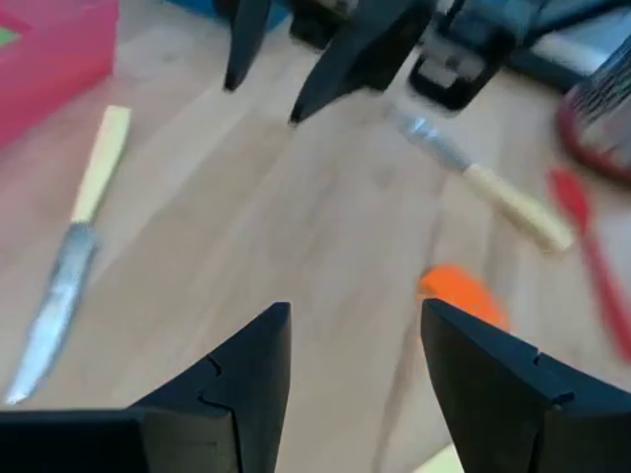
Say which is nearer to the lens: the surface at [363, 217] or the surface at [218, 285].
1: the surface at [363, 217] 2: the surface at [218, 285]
2: the surface at [218, 285]
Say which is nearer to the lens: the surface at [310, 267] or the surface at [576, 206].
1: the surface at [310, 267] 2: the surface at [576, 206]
1: the surface at [310, 267]
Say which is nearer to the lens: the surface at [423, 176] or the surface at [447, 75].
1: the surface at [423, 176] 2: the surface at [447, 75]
2: the surface at [447, 75]
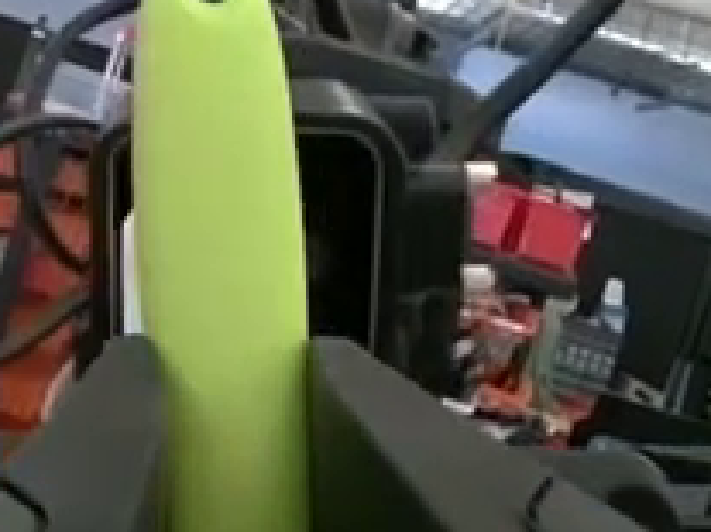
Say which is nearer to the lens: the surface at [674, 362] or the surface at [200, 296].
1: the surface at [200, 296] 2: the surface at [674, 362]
1: the surface at [200, 296]
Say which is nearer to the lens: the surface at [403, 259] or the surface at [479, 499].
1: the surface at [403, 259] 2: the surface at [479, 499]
2: the surface at [479, 499]
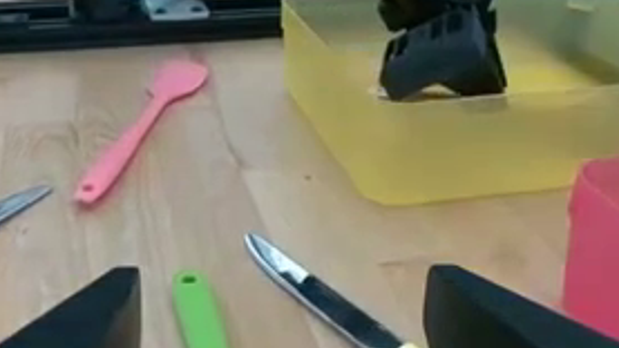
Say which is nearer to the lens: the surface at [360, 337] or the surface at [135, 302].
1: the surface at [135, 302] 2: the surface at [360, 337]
1: the surface at [135, 302]
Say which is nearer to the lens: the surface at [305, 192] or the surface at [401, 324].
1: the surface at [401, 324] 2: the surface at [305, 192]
1: the surface at [401, 324]
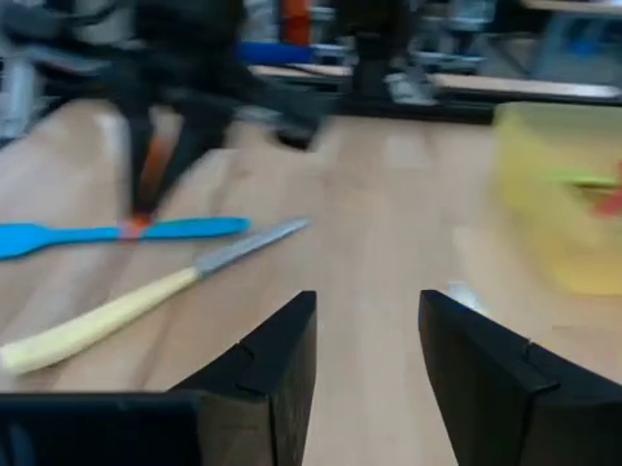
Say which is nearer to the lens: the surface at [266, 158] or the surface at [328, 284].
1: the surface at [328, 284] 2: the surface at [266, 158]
1: the surface at [328, 284]
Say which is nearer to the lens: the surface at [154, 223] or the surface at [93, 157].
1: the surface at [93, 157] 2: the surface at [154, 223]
2: the surface at [154, 223]
